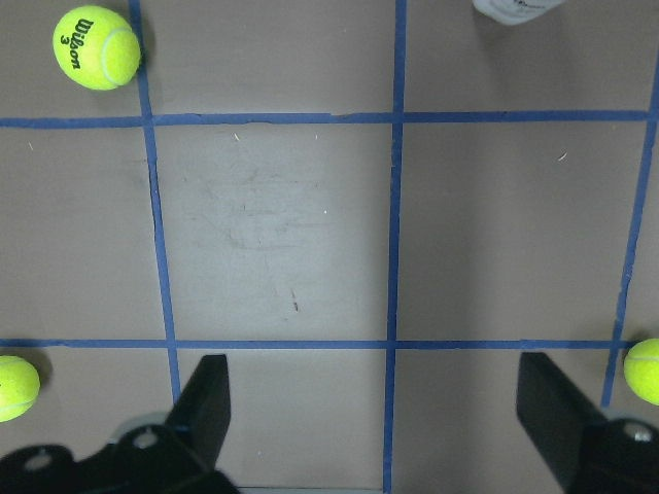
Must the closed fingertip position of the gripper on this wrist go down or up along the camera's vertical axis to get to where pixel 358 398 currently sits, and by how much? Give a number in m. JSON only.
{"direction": "down", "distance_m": 0.131}

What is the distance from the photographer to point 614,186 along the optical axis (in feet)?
1.519

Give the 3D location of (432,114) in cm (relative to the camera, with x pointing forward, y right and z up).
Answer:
(44.8, 8.8, 12.2)

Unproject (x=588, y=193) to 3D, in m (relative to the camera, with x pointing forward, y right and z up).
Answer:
(0.465, 0.242, 0.050)

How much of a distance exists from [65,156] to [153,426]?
1.454ft

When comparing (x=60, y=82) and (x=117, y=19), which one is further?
(x=60, y=82)

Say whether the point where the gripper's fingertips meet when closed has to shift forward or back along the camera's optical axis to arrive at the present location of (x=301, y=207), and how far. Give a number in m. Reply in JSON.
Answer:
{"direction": "forward", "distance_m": 0.315}

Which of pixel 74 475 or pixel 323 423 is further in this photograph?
pixel 323 423

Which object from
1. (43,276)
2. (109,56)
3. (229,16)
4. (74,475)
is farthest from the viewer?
(43,276)

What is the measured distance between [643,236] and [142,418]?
567 millimetres

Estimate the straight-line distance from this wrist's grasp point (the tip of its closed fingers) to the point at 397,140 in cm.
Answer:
33.0

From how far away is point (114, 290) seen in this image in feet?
1.650

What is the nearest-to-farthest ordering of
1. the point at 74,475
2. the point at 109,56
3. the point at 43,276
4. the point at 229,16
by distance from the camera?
the point at 74,475
the point at 109,56
the point at 229,16
the point at 43,276

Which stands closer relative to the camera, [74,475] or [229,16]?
[74,475]

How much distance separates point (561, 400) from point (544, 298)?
41.4 centimetres

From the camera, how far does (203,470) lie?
0.083 m

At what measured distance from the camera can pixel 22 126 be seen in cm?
45.8

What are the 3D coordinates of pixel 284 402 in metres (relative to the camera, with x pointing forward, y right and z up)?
(0.536, -0.059, -0.175)

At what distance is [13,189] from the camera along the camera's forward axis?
47.5cm

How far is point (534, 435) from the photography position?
13.1cm

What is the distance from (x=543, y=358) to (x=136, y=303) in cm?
45.9

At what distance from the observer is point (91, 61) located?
1.267 feet

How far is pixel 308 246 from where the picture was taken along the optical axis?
485 mm

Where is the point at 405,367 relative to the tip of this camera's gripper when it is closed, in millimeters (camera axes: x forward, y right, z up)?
(362, 61, -94)

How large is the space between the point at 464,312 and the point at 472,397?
10.3cm

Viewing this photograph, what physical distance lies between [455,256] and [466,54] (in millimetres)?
191

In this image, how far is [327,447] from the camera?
55.1cm
